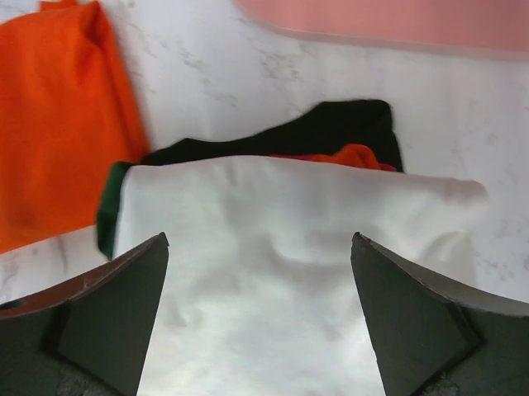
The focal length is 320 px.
- Lateral shift needed to align the end effector with the orange cloth at column 70, row 121? Measure in meters.
= 0.162 left
- What's the remaining forward stroke to the orange cloth at column 70, row 121? Measure in meters. Number only.
= 0.149
- What is the current distance between the fingertips and the white cloth at column 259, row 318? Measure in meters. Number only.
= 0.068
